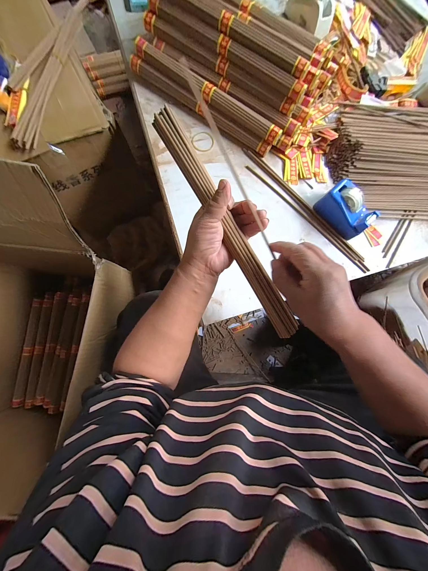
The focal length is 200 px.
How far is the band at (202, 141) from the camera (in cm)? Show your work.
Endpoints: (191, 141), (214, 141)
True span: about 4.6 cm
Apparent span = 214 - 191 = 23 px
Depth = focal length * true span / apparent span = 200 * 4.6 / 23 = 40.0 cm
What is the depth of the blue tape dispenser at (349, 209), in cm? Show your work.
Endpoints: (328, 191), (363, 231)
True span: about 10.2 cm
Apparent span = sqrt((363 - 328)^2 + (231 - 191)^2) = 53 px
Depth = focal length * true span / apparent span = 200 * 10.2 / 53 = 38.5 cm
